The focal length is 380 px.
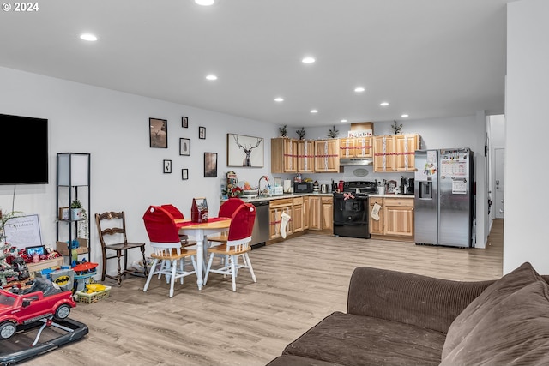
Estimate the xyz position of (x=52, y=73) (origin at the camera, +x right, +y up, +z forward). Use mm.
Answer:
(-2516, 1246, 4367)

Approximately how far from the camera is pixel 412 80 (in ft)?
15.6

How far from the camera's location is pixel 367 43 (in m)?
3.41

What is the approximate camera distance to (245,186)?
7512 millimetres

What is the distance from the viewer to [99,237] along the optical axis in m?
4.97

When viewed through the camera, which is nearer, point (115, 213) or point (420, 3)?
point (420, 3)

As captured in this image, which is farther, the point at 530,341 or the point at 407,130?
the point at 407,130

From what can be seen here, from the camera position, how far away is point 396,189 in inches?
331

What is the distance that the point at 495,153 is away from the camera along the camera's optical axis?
12000 mm

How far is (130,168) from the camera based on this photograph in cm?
545

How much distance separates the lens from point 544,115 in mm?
2527

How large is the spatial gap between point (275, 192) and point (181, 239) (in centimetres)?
327

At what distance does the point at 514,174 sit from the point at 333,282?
2806 mm

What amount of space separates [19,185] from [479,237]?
7.38 metres

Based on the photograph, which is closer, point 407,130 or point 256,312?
point 256,312

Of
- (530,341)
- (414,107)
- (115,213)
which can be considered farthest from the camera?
(414,107)

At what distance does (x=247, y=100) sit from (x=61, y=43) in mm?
3016

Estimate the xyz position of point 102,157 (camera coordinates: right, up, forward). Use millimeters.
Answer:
(-2278, 341, 5098)

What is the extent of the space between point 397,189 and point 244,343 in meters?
6.12

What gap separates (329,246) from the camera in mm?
7426

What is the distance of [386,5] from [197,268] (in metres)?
3.48

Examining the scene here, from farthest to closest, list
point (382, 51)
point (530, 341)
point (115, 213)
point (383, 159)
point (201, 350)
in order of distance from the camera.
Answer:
1. point (383, 159)
2. point (115, 213)
3. point (382, 51)
4. point (201, 350)
5. point (530, 341)

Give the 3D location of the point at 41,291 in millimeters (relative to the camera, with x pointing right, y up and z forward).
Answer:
(-2001, -936, 3307)
